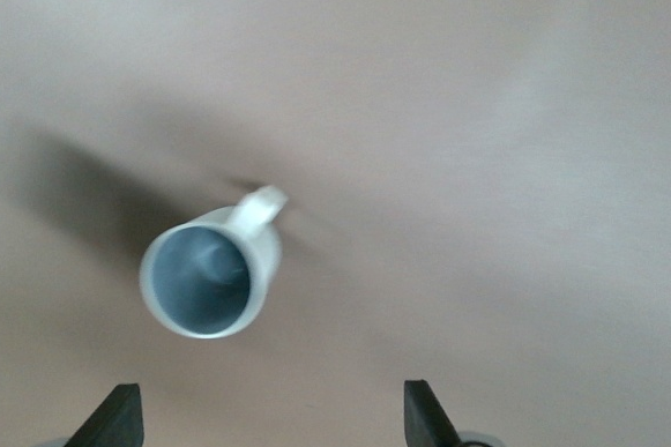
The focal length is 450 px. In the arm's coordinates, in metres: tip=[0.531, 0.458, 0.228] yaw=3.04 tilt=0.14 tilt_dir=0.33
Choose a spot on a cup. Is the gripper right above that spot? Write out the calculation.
Cup: pixel (215, 269)
Spot straight below the gripper: (321, 249)
Error right in the image ≈ -0.085 m
Error up in the image ≈ -0.012 m
Image right, in the arm's axes = (cos(yaw), sin(yaw)) = (cos(3.04), sin(3.04)) = (-0.995, 0.101)
Image up, in the arm's axes = (-sin(yaw), cos(yaw)) = (-0.101, -0.995)
Move = error right × image right + error up × image up = -0.085 × (-0.995, 0.101) + (-0.012) × (-0.101, -0.995) = (0.086, 0.003) m
New position = tip + move = (0.531, 0.458) + (0.086, 0.003) = (0.617, 0.461) m
Length of the move = √(0.086² + 0.003²) = 0.086 m
Lined up (within 0.02 m)? 0.086 ≥ 0.02, so no
